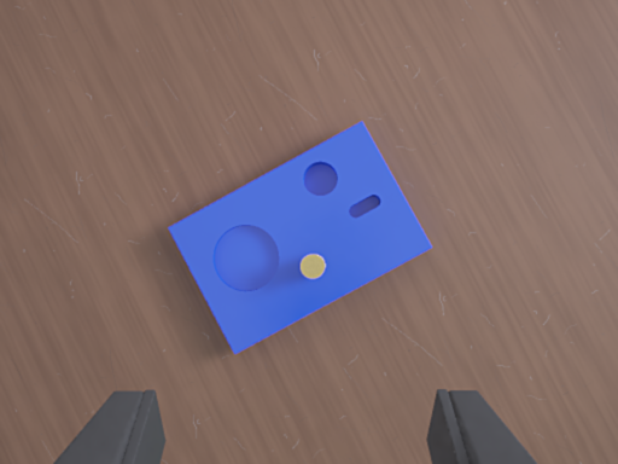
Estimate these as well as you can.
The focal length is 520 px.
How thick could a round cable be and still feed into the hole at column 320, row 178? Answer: About 2 cm.
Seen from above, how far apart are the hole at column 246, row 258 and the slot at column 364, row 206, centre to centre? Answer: About 7 cm.
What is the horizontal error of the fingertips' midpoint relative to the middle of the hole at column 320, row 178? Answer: About 8 cm.
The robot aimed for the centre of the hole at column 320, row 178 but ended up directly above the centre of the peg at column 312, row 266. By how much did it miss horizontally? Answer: About 5 cm.
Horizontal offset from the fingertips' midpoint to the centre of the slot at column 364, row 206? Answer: About 7 cm.
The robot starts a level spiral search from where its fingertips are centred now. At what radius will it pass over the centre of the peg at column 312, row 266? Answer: About 3 cm.
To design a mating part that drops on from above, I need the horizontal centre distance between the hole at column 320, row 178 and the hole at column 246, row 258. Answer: About 6 cm.
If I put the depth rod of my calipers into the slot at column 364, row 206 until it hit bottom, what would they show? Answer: About 1 cm.
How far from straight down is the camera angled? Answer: About 3°.
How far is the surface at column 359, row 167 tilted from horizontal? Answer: About 0°.
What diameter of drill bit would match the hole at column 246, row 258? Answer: About 4 cm.
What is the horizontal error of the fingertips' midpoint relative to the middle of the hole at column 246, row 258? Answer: About 5 cm.
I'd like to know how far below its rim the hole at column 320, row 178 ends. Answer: About 1 cm.
